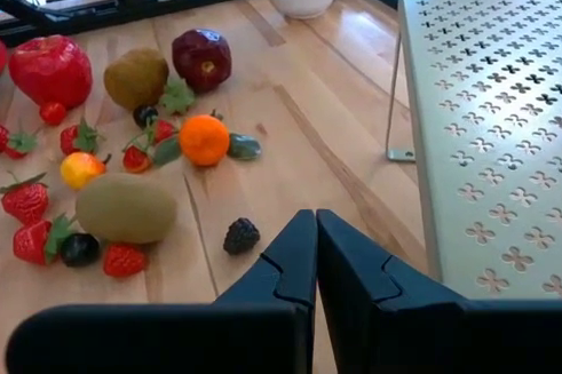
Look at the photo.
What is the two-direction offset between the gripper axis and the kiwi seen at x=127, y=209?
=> In the gripper's frame, pointing the fingers straight at the kiwi seen at x=127, y=209 calls for a shift of 12.1 centimeters left and 6.3 centimeters down.
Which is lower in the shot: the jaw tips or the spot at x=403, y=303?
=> In the shot, the spot at x=403, y=303 appears lower than the jaw tips.
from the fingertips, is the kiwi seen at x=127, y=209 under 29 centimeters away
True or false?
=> True.
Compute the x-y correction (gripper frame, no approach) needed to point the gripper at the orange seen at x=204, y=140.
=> To center the orange seen at x=204, y=140 on the tool axis, the gripper moves 8.1 centimeters left and 3.4 centimeters down.
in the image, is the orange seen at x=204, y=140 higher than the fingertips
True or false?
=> True.
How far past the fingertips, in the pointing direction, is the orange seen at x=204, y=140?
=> The approach depth from the fingertips to the orange seen at x=204, y=140 is about 20.8 centimeters.
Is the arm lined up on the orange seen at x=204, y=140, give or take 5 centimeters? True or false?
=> False.
